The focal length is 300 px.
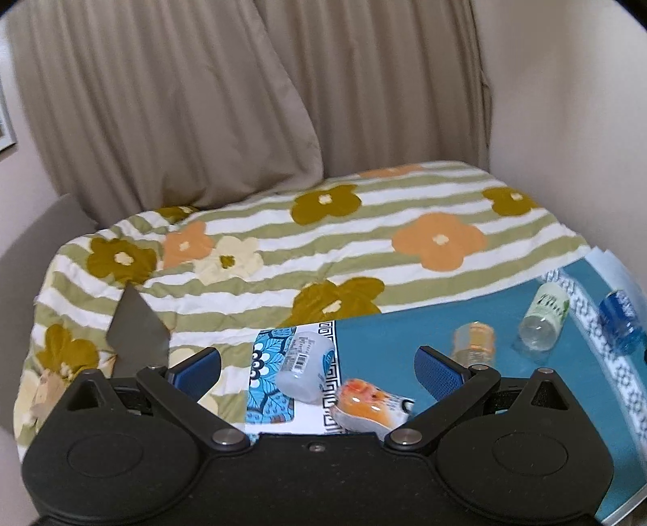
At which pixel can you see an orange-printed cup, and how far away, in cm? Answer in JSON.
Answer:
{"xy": [370, 407], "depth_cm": 29.5}

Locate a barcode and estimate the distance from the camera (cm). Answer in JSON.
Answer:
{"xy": [300, 362], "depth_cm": 35.3}

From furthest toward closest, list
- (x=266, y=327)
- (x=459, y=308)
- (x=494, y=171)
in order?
(x=494, y=171) → (x=266, y=327) → (x=459, y=308)

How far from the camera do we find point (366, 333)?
17.32 inches

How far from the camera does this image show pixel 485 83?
3.364 ft

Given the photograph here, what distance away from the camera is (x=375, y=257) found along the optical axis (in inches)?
33.70

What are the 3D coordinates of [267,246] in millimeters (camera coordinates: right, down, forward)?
(-169, -116, 1014)

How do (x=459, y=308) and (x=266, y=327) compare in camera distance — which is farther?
(x=266, y=327)

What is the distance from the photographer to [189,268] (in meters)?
1.005

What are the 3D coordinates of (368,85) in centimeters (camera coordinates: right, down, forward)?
(23.1, -88.4, 115.1)

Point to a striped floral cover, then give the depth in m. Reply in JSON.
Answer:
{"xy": [283, 251], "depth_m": 0.978}

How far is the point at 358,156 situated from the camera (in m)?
1.369

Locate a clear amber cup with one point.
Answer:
(474, 342)

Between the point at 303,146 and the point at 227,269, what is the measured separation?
0.611 meters

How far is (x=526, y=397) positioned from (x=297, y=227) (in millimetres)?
1010

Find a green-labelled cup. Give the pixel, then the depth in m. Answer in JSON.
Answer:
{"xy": [544, 318], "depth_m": 0.310}

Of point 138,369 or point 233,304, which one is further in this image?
point 233,304

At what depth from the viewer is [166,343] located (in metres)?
0.757

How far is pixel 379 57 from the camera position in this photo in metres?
1.056

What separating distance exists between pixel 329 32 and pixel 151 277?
123.0cm

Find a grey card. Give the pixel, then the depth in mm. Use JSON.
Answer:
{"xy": [138, 328], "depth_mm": 638}

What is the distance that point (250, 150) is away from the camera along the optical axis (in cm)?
124.1

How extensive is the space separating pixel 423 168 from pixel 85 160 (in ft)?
5.401
